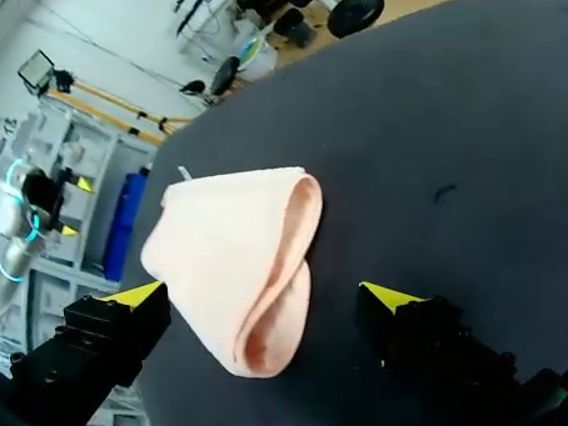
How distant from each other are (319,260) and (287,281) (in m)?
0.032

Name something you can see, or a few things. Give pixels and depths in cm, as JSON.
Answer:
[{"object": "towel", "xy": [235, 264], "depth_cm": 23.5}]

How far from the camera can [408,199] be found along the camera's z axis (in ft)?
0.555

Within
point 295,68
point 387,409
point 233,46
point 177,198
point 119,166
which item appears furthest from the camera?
point 233,46

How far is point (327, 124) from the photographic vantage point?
252 mm

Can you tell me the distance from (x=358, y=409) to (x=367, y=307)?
0.364ft

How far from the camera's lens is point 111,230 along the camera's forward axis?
1881 millimetres

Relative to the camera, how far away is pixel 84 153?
160.9 cm

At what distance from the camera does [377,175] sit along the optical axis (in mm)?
194

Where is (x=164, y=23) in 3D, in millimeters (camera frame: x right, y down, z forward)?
(-1182, -1920, 1949)

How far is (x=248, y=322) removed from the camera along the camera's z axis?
0.622ft

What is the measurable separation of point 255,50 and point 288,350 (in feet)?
6.957

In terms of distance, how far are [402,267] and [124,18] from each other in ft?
9.626

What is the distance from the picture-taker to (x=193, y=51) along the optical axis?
2191mm

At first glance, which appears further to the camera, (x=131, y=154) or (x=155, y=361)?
(x=131, y=154)

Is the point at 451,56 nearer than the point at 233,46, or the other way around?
the point at 451,56

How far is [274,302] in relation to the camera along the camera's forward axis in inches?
8.07

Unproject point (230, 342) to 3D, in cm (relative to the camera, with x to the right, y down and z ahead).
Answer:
(-4.1, 10.5, 19.0)
